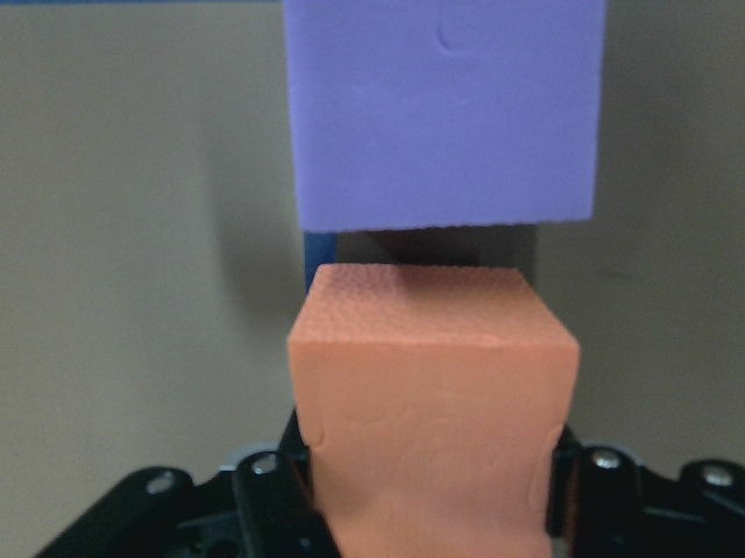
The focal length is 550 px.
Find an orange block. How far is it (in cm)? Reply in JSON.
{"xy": [433, 396], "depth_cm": 10.9}
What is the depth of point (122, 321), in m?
0.178
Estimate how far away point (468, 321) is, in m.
0.115
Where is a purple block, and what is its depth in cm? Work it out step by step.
Location: (445, 111)
Endpoints: (290, 116), (598, 116)
Size in the image = 598 - 290 = 308 px
Real size: about 5.8 cm
Distance from the camera = focal length * real size / size in the image = 550 * 5.8 / 308 = 10.4 cm
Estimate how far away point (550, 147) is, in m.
0.102
